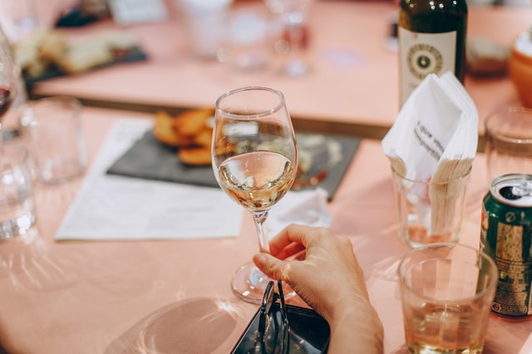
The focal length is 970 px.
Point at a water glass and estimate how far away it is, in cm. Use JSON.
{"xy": [56, 138], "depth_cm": 118.0}
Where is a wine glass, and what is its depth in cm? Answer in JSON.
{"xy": [253, 165], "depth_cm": 92.1}
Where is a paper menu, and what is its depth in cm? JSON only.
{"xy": [144, 202], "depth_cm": 110.3}
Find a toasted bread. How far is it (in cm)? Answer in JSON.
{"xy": [168, 131], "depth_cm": 119.7}
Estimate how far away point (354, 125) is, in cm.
121.7
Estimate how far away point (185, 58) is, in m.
1.48
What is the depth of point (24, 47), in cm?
141.2
